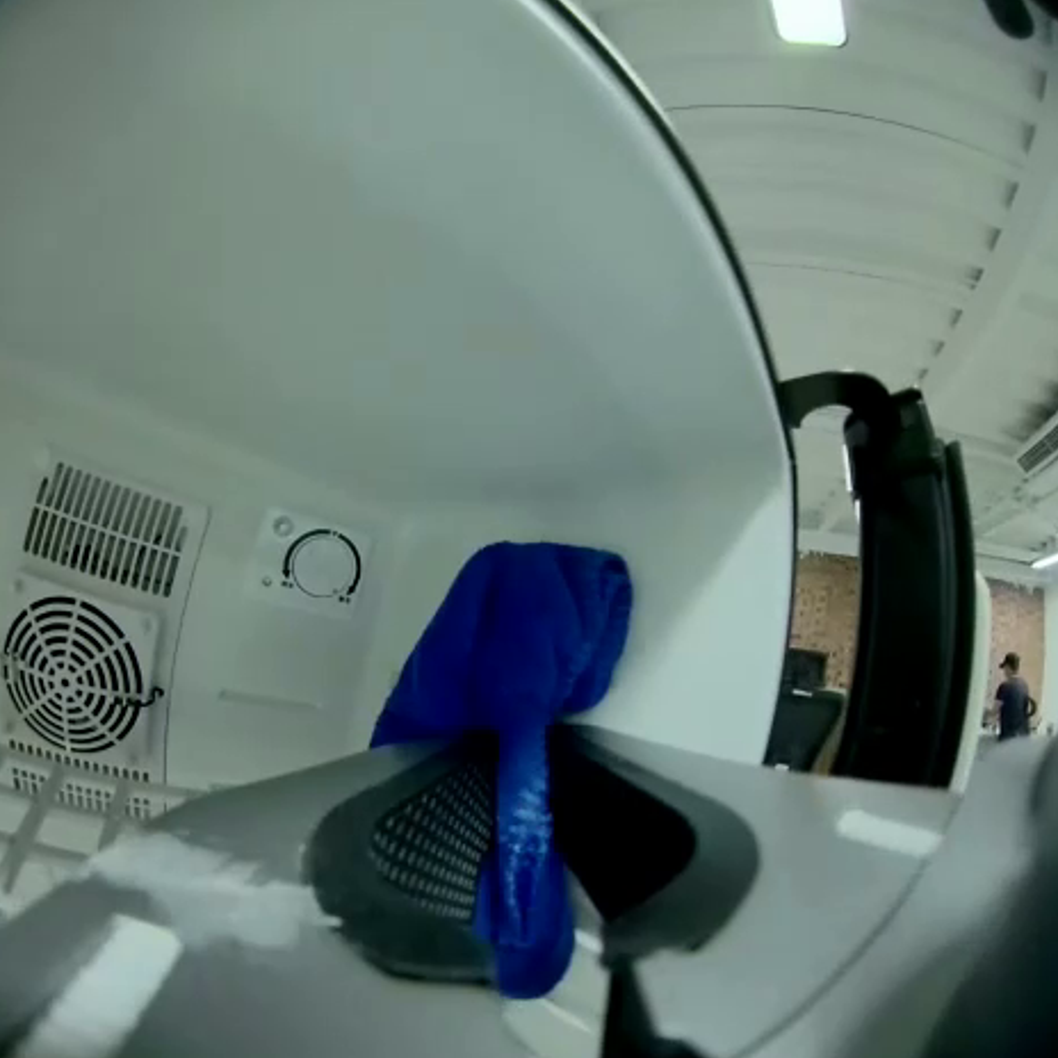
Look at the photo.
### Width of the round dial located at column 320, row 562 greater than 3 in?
No.

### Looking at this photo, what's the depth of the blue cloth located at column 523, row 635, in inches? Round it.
About 4 in from the camera.

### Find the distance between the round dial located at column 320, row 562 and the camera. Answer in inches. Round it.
It's 7 in away.

